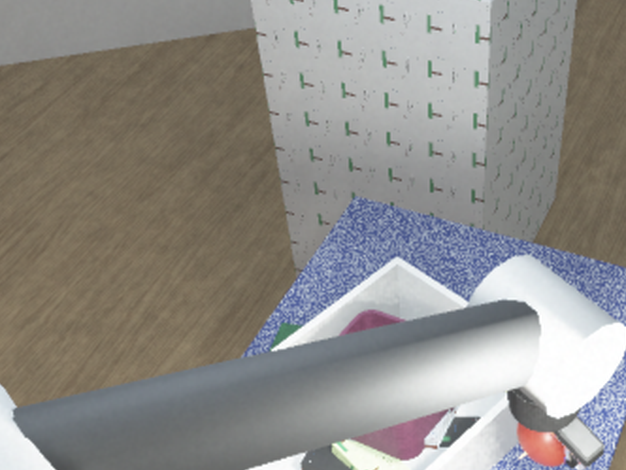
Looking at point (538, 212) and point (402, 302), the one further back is point (538, 212).
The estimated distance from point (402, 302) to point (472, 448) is 1.1 feet.
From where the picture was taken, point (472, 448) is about 3.9 feet away.
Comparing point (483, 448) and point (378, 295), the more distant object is point (378, 295).
